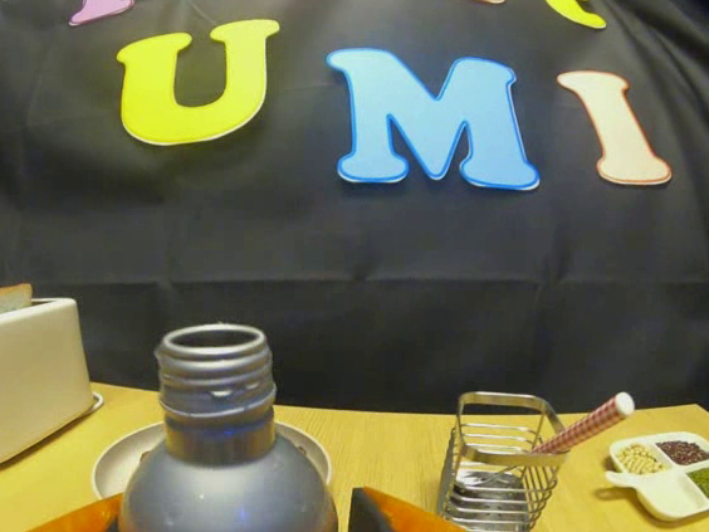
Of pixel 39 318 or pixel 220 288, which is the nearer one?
pixel 39 318

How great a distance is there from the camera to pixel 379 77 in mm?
604

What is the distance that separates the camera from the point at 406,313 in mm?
588

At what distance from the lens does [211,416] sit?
0.083 metres

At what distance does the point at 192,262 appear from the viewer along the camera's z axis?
59.1 centimetres

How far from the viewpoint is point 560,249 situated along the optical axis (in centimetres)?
59.4

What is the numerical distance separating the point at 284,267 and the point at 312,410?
0.774 ft

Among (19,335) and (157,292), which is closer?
(19,335)

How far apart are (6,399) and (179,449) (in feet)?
1.126

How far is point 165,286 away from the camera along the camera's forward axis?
0.589 metres

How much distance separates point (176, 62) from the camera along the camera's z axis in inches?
24.10

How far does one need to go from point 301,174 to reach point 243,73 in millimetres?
234

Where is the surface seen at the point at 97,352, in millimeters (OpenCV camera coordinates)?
(-432, 158, 586)

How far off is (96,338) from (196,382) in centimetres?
65.0

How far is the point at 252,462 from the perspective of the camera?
0.089m

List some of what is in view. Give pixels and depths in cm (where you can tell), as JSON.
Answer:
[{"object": "white plate", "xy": [118, 465], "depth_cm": 24.9}, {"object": "wire basket", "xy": [498, 472]}]

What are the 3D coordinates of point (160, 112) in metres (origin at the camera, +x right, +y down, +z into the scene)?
(-0.303, -0.315, 0.603)

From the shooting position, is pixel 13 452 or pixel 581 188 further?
pixel 581 188
